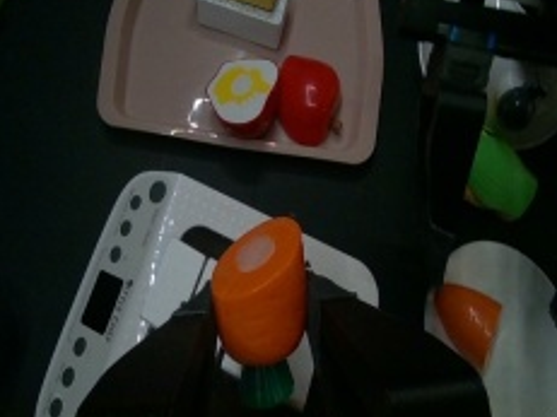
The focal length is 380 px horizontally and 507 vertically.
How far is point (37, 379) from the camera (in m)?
0.241
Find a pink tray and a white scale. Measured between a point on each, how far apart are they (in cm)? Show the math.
Pink tray: pixel (157, 68), depth ~ 31.7 cm
White scale: pixel (141, 271), depth ~ 22.9 cm
Difference in the image plane ~ 12.2 cm
Depth difference = 31.7 - 22.9 = 8.8 cm
Distance = sqrt(difference in the image plane**2 + depth difference**2) = sqrt(12.2**2 + 8.8**2) = 15.0 cm
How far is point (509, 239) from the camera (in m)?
0.278
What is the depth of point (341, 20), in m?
0.334
